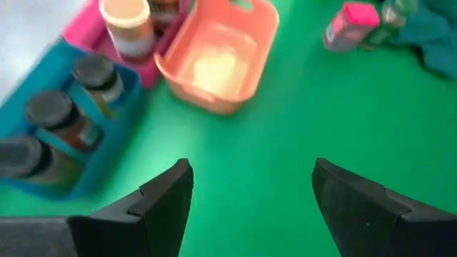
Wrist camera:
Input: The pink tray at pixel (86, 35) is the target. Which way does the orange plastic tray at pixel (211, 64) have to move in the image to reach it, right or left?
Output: Left.
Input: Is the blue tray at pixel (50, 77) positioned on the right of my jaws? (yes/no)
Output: No.
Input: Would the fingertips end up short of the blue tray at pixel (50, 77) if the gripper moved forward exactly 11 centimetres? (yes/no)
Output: Yes.
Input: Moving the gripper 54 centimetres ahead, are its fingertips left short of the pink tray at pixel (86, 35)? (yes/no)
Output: No.
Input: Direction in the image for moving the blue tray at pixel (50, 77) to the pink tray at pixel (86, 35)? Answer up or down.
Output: Up.
